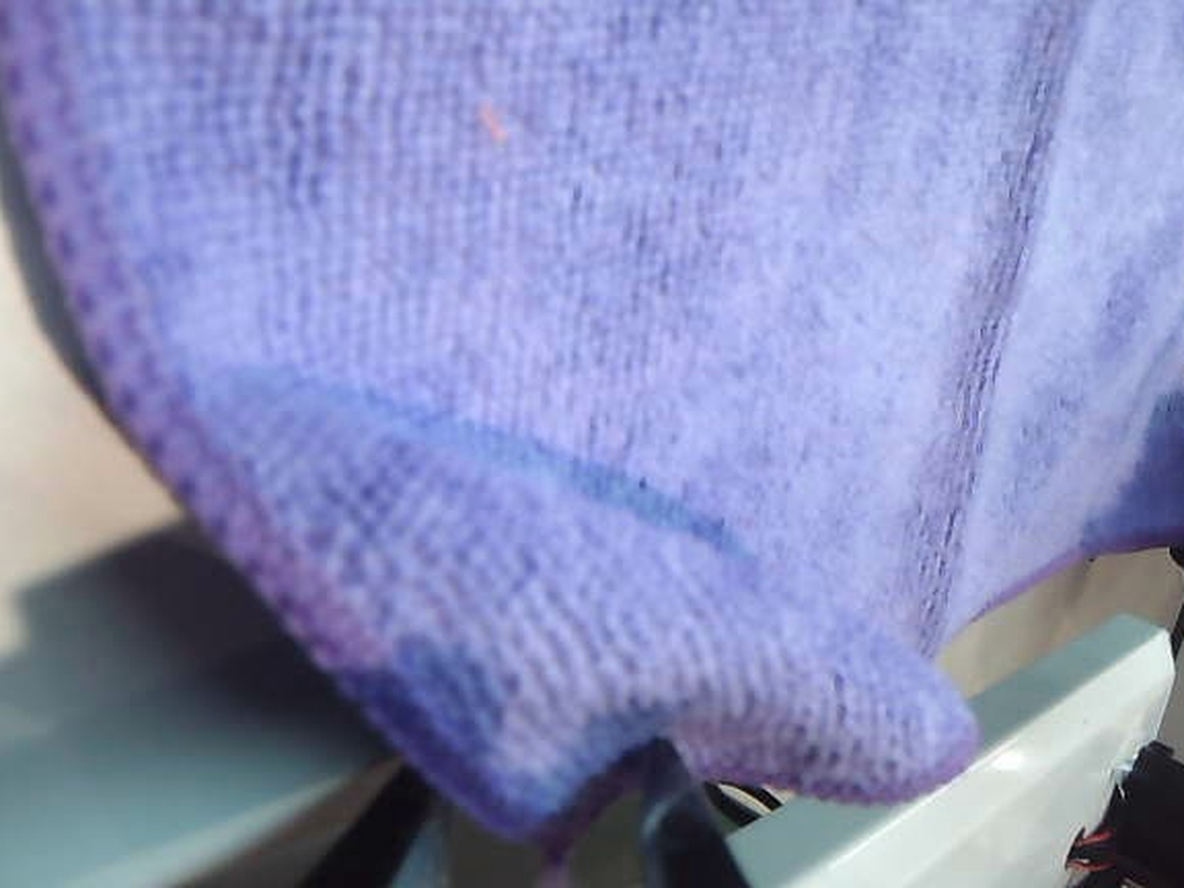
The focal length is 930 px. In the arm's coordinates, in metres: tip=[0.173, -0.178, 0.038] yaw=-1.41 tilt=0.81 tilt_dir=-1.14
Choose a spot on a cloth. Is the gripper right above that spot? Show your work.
Cloth: pixel (638, 311)
Going straight down, the gripper lands at: (549, 770)
Error right in the image ≈ 0.019 m
Error up in the image ≈ 0.043 m
Image right, in the arm's axes = (cos(yaw), sin(yaw)) = (cos(-1.41), sin(-1.41)) = (0.160, -0.987)
Image up, in the arm's axes = (-sin(yaw), cos(yaw)) = (0.987, 0.160)
Move = error right * image right + error up * image up = 0.019 * (0.160, -0.987) + 0.043 * (0.987, 0.160) = (0.045, -0.012) m
Goal = tip + move = (0.173, -0.178) + (0.045, -0.012) = (0.218, -0.190) m
Distance to move = sqrt(0.045^2 + (-0.012)^2) = 0.047 m
Lined up (within 0.02 m)? 0.047 >= 0.02, so no
